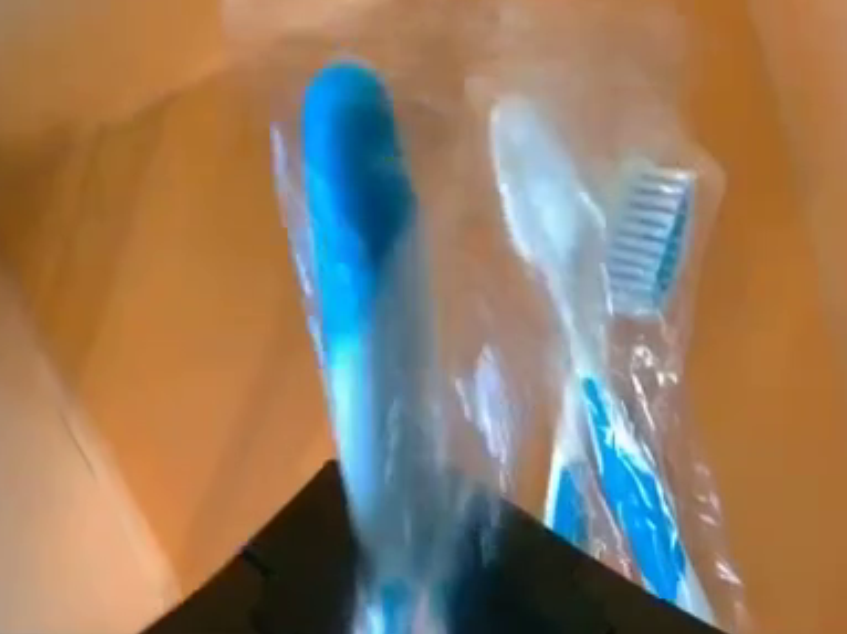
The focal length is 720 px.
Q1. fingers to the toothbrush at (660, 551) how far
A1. Estimated at 79 mm.

